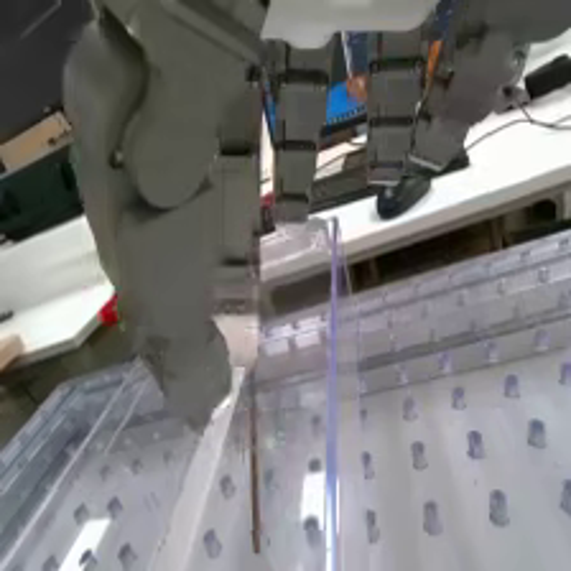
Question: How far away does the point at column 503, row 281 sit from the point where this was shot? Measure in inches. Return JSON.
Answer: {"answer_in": 9.3}

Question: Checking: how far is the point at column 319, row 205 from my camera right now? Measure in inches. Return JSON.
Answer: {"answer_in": 28.8}

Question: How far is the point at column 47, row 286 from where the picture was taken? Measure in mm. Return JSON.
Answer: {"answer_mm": 1012}

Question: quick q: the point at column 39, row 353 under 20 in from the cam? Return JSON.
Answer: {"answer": false}

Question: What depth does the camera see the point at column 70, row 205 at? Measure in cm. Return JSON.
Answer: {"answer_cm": 92.8}

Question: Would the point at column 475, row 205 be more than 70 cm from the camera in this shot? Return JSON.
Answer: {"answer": false}

